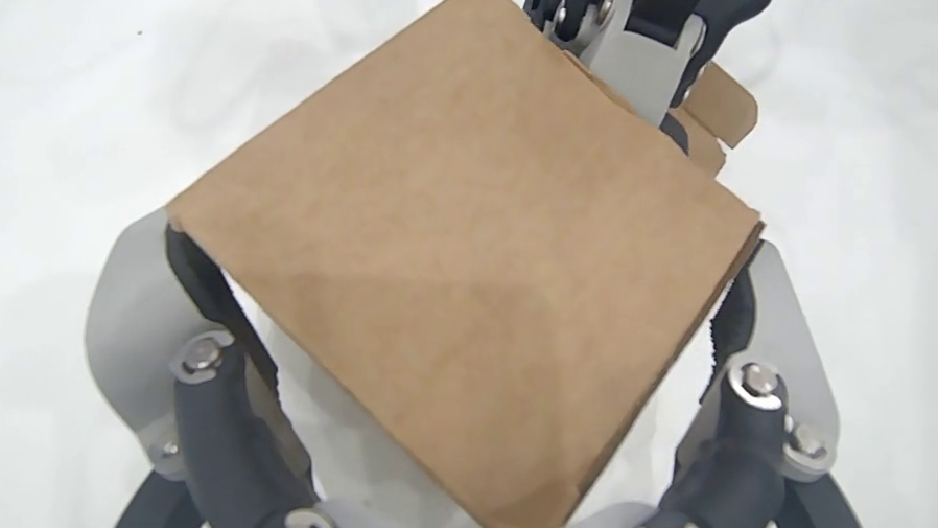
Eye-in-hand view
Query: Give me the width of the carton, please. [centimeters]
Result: Roughly 8.2 cm.
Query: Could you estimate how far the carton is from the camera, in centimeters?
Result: Somewhere near 8.4 cm.
